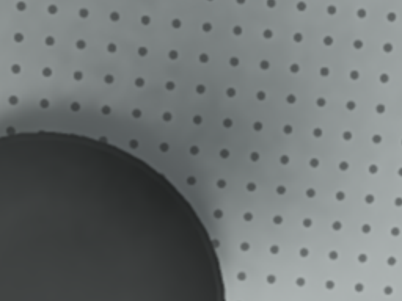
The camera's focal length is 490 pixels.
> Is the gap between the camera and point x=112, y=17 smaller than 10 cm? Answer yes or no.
no
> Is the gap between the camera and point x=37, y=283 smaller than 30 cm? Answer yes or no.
yes
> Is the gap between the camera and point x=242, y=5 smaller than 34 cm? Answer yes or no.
yes
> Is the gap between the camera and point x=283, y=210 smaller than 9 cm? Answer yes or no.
no
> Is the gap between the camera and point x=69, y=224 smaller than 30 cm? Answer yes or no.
yes
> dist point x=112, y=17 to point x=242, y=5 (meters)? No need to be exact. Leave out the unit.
0.05
